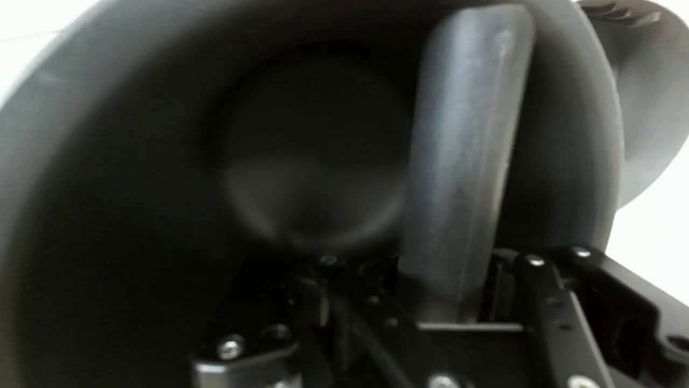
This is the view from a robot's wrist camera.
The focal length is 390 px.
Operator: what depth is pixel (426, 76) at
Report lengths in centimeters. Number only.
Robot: 9.5
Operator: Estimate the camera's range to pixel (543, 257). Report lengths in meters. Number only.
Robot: 0.122
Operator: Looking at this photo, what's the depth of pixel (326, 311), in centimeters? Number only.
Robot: 10.2
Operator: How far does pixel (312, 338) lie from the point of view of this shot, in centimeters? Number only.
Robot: 9.7
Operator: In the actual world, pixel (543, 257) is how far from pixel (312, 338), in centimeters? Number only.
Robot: 7.5
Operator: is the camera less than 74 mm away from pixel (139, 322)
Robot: Nope.
